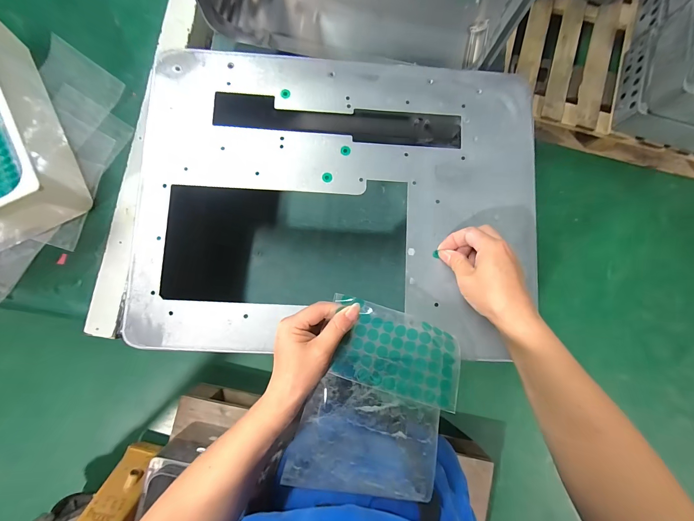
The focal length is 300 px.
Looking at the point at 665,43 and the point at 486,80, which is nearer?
the point at 486,80

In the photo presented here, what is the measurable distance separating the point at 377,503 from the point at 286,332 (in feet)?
0.696

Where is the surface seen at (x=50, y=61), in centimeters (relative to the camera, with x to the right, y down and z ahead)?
(-47.6, -32.0, 48.1)

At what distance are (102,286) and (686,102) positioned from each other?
1610 millimetres

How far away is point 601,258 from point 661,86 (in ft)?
1.989

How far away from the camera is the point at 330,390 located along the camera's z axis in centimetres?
28.3

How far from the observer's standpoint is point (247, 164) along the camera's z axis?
1.136 ft

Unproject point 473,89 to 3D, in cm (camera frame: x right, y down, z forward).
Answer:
(15.5, -21.0, 36.7)

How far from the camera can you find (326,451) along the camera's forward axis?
0.937 ft

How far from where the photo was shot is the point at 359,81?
36.2cm

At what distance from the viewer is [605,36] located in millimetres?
1202

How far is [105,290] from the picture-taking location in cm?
45.6

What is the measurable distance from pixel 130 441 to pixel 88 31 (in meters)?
1.279

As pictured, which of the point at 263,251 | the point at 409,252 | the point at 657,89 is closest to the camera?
the point at 409,252

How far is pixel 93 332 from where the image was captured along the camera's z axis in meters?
0.437

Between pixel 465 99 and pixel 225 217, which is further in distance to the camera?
pixel 225 217

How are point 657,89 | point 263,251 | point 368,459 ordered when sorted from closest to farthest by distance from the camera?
point 368,459 → point 263,251 → point 657,89

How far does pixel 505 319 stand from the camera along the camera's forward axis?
0.262 meters

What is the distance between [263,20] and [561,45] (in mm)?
1243

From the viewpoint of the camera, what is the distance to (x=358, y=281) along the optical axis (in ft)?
1.561

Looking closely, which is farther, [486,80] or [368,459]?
[486,80]

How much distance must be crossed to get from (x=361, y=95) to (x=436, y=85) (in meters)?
0.093

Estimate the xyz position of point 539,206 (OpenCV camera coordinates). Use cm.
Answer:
(83.1, -23.5, 129.5)
